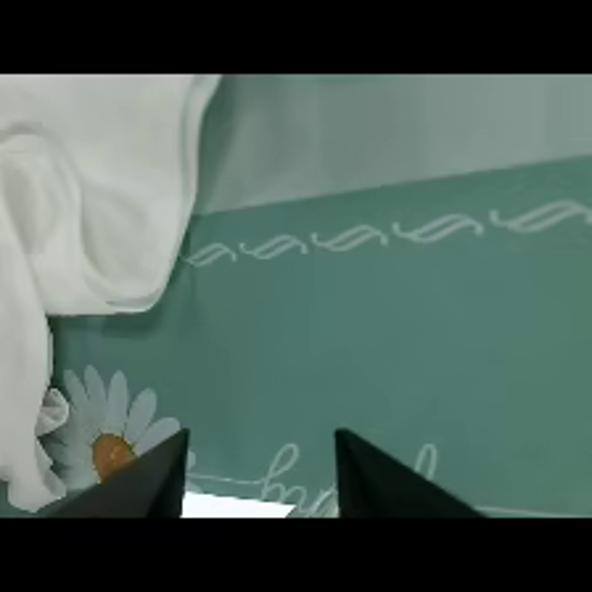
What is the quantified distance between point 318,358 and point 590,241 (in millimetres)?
116

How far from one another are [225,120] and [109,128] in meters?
0.063

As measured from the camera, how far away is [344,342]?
264 millimetres

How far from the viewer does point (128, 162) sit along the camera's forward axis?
0.957 feet

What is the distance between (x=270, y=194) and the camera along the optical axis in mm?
263

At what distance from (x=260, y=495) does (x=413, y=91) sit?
8.01 inches

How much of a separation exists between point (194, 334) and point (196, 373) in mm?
22

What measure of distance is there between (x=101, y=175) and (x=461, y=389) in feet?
0.649

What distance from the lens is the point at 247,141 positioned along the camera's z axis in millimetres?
262

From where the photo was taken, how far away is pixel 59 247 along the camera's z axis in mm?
317

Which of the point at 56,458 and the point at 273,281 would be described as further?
the point at 56,458

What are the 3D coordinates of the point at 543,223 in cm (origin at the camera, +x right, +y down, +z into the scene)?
(10.0, -3.7, 21.2)

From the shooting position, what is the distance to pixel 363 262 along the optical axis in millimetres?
249

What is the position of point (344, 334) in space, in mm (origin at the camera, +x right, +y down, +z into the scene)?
(38, 2, 262)

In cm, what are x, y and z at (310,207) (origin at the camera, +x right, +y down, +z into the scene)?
(2.2, -5.1, 25.5)

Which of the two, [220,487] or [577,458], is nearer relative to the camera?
[577,458]

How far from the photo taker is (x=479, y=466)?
0.247 meters

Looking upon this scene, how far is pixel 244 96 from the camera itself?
0.845 feet

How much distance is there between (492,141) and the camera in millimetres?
214

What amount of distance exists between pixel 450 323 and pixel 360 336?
39 millimetres
